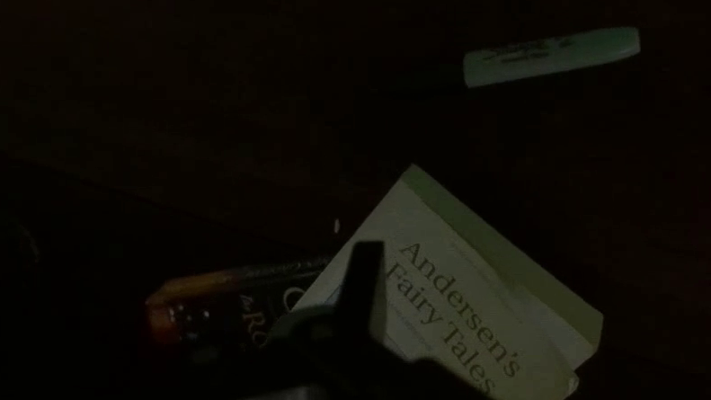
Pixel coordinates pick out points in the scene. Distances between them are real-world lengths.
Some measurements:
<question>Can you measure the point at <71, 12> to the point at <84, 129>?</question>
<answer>8.2 cm</answer>
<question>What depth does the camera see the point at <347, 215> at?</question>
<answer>41.4 cm</answer>
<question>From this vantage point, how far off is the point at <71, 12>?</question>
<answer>47.7 cm</answer>
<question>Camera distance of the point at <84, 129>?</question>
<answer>50.3 cm</answer>
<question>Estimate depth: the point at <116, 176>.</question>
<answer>50.1 cm</answer>
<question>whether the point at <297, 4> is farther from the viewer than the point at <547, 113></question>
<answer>yes</answer>
